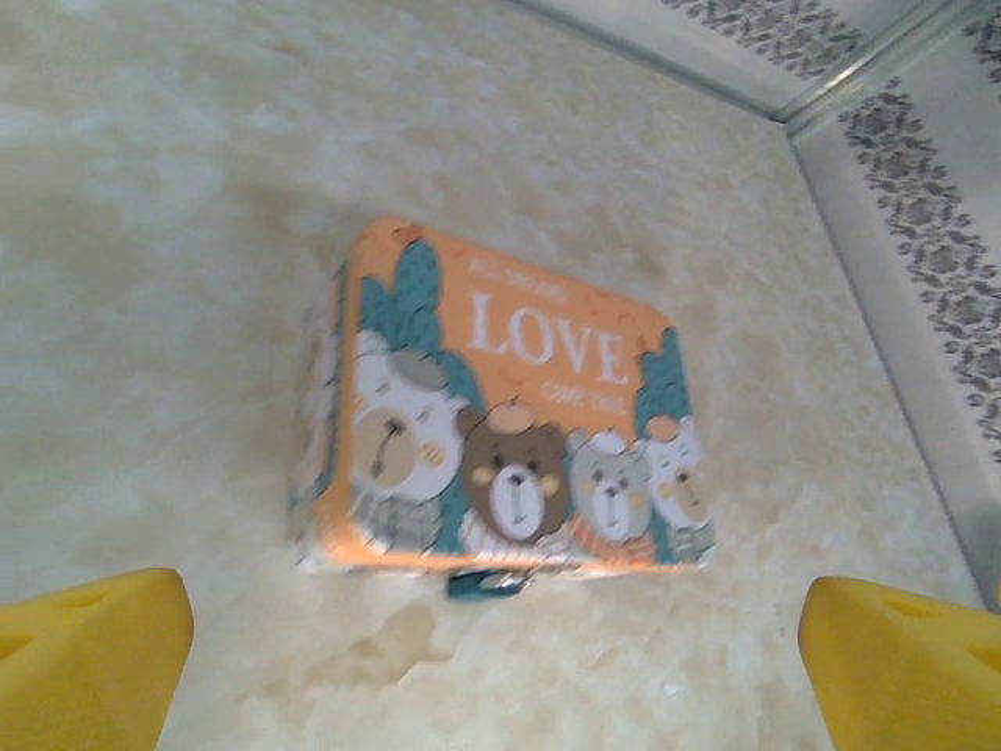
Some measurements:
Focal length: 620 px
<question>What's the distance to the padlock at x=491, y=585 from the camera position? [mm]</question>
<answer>254 mm</answer>
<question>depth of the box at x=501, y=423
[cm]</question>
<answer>23.4 cm</answer>
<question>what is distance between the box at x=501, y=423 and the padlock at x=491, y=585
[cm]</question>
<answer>7.2 cm</answer>
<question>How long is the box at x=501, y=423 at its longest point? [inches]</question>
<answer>7.2 in</answer>
